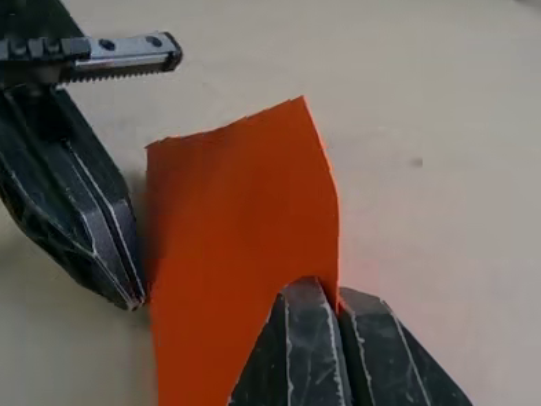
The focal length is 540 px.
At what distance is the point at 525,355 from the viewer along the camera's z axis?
5.72 inches

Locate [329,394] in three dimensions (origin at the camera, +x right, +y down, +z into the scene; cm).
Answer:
(0.7, 2.2, 6.2)

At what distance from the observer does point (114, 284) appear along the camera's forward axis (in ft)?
0.505

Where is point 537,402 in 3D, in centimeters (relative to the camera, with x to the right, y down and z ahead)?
(6.9, 5.2, 13.4)

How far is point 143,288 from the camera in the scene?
0.162 metres

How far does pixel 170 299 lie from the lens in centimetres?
15.2

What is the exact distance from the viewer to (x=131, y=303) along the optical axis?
0.158 meters

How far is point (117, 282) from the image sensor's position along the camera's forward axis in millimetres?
154

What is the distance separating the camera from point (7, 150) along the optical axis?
158mm

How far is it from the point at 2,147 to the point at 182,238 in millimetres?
58

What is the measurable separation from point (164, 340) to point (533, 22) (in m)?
0.267

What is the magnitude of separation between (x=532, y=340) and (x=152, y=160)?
13.6cm

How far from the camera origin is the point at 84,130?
0.175 m

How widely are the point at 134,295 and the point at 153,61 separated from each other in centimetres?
8.2

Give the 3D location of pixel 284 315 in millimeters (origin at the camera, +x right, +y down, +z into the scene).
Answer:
(2, 16, 77)

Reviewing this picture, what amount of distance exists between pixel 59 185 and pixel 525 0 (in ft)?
0.946

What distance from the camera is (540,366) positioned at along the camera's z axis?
14.2 centimetres
